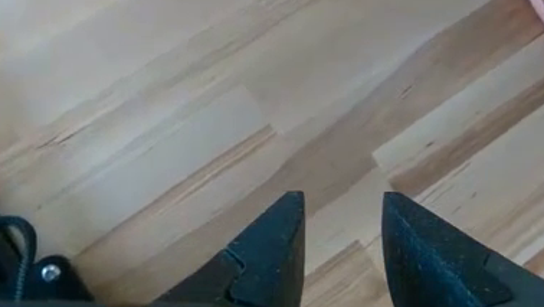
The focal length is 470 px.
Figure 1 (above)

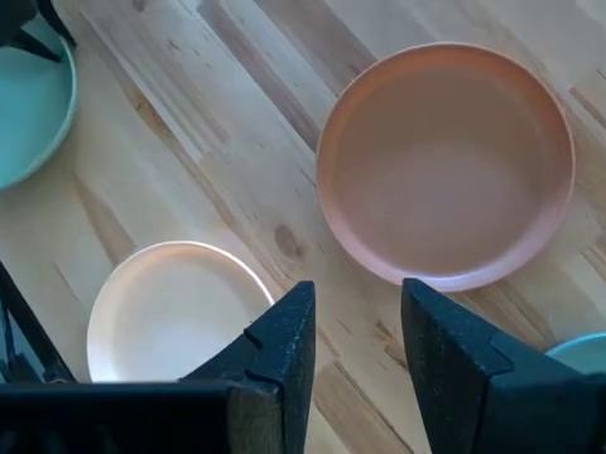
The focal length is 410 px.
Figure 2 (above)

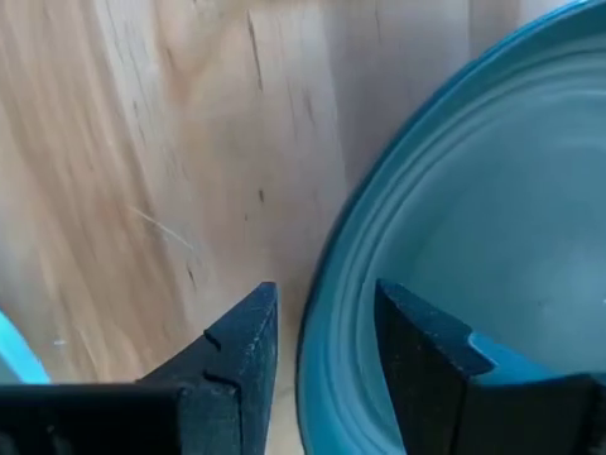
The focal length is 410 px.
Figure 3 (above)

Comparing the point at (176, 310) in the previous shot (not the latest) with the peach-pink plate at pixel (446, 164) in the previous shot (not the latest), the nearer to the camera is the peach-pink plate at pixel (446, 164) in the previous shot (not the latest).
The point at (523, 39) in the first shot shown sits 33 cm from the camera.
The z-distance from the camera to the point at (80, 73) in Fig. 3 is 10 cm.
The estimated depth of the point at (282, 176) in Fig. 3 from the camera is 12 cm.
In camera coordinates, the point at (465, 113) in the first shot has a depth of 33 cm.
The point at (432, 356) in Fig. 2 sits 8 cm from the camera.
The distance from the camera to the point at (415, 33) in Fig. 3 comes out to 12 cm.
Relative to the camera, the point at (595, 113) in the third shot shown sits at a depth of 13 cm.
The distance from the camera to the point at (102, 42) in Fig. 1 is 31 cm.
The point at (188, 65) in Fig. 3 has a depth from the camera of 11 cm.
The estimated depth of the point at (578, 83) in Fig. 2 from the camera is 29 cm.
